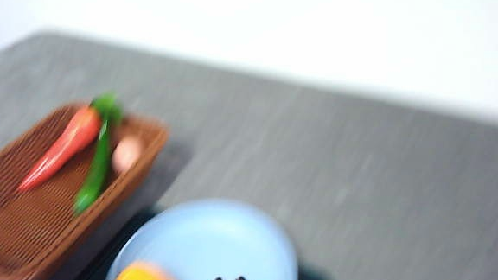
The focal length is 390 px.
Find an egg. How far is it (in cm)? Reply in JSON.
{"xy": [128, 150], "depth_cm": 53.7}
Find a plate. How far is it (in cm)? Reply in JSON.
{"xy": [201, 241], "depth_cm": 48.0}
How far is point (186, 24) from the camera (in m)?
0.788
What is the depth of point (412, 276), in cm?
44.3
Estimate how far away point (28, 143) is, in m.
0.545
